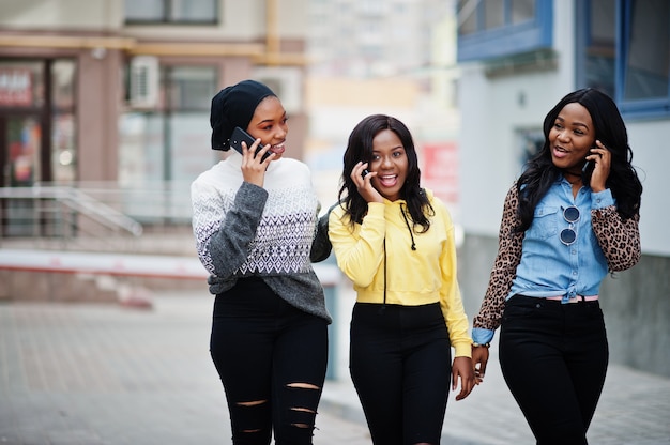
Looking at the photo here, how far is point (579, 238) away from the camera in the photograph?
172 inches

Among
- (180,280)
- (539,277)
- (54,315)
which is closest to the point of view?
(539,277)

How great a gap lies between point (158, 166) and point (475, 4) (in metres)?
12.5

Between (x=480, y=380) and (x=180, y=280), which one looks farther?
(x=180, y=280)

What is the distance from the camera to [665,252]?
950 cm

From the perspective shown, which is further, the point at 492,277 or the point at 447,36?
the point at 447,36

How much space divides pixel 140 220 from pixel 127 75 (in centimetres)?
310

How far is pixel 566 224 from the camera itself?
4.38 m

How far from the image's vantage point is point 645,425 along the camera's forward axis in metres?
7.59

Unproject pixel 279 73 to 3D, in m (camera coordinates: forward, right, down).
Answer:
(24.36, -1.20, -3.25)

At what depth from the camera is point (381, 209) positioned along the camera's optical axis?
177 inches

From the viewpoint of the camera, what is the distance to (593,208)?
14.3 ft

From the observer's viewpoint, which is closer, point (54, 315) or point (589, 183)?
point (589, 183)

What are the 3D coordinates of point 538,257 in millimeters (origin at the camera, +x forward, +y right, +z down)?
(4418, 804, 137)

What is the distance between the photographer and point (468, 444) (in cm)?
720

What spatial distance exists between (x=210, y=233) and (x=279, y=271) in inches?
12.5

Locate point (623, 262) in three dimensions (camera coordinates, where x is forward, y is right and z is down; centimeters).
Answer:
(434, 112, 16)

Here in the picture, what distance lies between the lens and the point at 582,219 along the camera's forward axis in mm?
4387

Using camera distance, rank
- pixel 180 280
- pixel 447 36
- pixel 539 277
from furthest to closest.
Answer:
pixel 447 36
pixel 180 280
pixel 539 277

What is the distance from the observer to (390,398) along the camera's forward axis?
4.50 m

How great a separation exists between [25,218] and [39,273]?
14.8ft

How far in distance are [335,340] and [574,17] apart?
427 centimetres

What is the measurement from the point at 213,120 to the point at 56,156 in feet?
63.4
